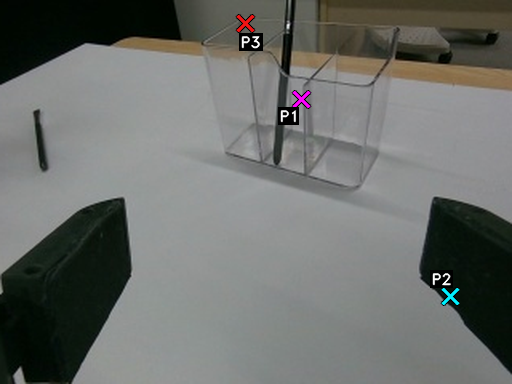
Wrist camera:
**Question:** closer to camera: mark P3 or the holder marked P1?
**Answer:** holder marked P1

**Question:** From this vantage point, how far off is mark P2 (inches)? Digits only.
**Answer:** 3.6

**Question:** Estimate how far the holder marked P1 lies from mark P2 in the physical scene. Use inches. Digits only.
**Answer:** 6.8

